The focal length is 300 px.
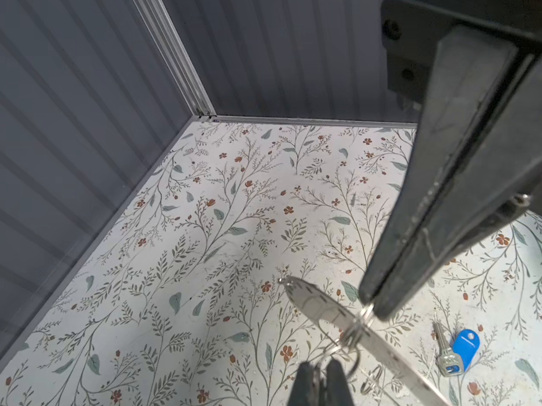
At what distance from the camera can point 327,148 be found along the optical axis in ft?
1.84

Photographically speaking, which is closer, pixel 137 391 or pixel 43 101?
pixel 137 391

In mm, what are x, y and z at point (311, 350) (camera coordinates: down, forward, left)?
(166, 352, -52)

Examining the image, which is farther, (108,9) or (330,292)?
(108,9)

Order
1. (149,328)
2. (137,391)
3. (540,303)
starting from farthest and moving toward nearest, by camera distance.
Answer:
1. (149,328)
2. (137,391)
3. (540,303)

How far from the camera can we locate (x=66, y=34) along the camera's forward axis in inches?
21.32

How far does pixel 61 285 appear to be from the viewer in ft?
1.84

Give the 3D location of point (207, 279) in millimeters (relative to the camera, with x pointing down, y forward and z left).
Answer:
(106, 461, 89)

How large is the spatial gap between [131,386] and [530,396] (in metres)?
0.45

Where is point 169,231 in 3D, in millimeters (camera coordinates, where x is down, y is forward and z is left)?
(46, 547, 168)

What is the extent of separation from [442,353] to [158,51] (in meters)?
0.74

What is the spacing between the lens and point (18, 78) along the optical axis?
1.623 feet

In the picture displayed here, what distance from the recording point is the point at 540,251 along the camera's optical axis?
0.33 metres

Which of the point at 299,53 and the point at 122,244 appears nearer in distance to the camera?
the point at 122,244

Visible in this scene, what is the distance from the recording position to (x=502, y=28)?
0.07 m

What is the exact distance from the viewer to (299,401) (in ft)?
0.24

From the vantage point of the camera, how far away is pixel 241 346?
0.38m

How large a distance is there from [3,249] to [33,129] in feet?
0.56

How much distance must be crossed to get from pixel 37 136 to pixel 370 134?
1.784ft

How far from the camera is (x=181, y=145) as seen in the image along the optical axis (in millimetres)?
700

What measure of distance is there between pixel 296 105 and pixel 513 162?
2.166 ft

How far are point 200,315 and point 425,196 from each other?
40.4 cm

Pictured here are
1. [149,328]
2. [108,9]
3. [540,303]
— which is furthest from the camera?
[108,9]
